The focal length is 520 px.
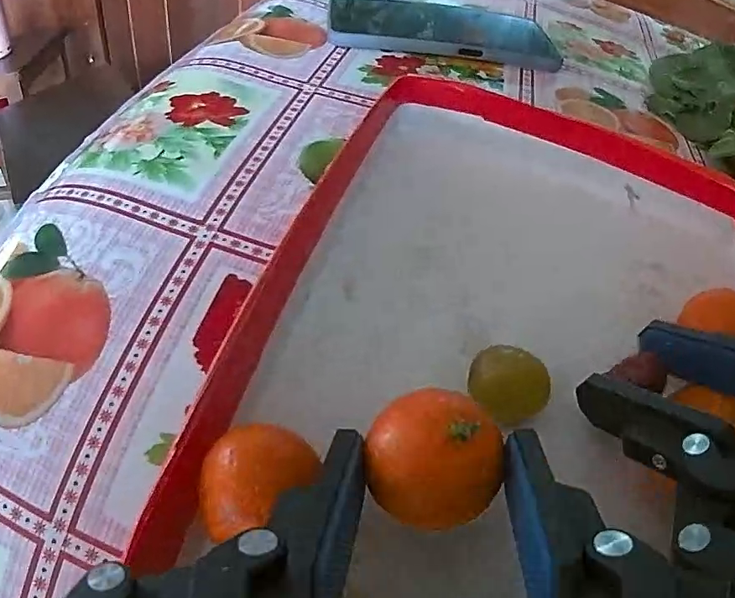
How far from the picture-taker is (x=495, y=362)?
0.478ft

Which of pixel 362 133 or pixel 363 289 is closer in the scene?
pixel 363 289

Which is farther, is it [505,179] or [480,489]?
[505,179]

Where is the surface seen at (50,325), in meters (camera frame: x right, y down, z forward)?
(-0.112, 0.008, 0.157)

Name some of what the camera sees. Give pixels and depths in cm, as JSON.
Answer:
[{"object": "green grape", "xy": [508, 383], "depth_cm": 14.4}, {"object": "orange", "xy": [435, 458], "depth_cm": 10.5}, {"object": "red-rimmed tray", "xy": [305, 227], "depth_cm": 17.1}]

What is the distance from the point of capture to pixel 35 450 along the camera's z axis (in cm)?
13.1

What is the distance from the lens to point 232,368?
0.137 m

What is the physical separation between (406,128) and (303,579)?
212 mm

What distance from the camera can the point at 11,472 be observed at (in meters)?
0.125

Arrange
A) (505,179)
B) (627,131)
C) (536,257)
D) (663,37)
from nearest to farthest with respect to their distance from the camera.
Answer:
(536,257) < (505,179) < (627,131) < (663,37)

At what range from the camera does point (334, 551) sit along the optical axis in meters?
0.081

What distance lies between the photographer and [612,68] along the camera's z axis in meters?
0.346

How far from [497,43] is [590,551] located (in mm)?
334

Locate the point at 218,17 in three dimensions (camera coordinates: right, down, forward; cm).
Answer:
(-40.8, -72.8, 116.6)

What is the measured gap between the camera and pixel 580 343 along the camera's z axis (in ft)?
0.575

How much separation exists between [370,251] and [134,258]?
90mm

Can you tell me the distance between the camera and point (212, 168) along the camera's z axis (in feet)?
0.707

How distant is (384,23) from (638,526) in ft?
1.070
